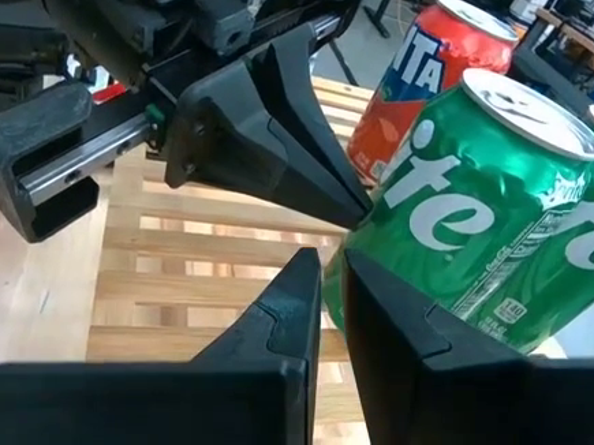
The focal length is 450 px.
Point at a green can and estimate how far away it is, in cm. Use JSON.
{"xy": [478, 193], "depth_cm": 14.0}
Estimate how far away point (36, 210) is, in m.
0.15
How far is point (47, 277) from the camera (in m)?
0.36
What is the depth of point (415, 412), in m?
0.06
